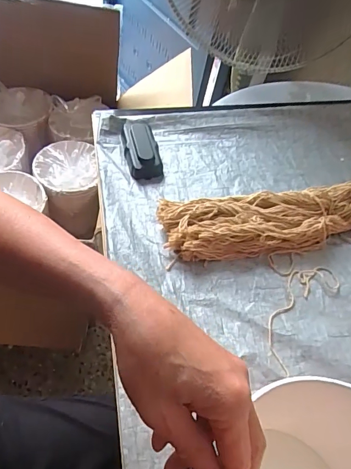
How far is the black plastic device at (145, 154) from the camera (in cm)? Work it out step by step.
Edge pixels: (134, 121), (148, 180)
Physical size ≈ 9.5 cm
Apparent size = √((148 − 134)² + (180 − 121)²) = 61 px
Focal length ≈ 380 px
Distance from the camera = focal length × physical size ÷ apparent size = 380 × 9.5 ÷ 61 = 59.2 cm
